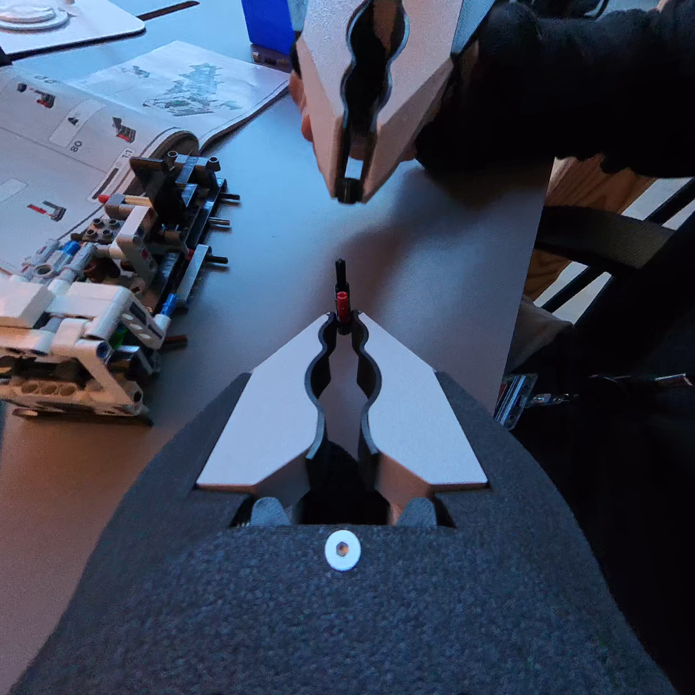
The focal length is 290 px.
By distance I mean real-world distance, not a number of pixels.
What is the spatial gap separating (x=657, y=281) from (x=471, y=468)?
331 mm

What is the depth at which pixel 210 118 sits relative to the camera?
0.295 meters

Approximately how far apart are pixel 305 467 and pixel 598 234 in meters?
0.440

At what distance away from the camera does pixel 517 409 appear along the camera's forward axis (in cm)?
27.8

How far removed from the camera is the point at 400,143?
0.114m

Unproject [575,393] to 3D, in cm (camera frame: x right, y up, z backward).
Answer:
(21.1, -4.2, -27.0)

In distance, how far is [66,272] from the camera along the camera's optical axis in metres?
0.123

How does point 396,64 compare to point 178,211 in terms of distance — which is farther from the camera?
point 178,211

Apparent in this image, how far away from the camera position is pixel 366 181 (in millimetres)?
114

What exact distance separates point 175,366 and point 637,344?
36.6cm

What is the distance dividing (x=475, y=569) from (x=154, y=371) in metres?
0.180

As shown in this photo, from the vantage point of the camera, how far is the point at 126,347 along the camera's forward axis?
0.391ft

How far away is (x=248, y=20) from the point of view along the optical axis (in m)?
0.385

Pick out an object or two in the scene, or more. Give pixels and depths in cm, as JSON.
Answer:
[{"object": "open instruction booklet", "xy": [113, 113], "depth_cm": 24.4}, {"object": "red sleeve", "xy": [341, 300], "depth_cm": 13.3}]

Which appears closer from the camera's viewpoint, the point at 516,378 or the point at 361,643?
the point at 361,643

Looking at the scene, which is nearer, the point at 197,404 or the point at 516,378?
the point at 197,404

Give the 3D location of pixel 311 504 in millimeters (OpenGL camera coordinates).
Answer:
(-18, -79, -146)

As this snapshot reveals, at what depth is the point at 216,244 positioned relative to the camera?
22.2 cm
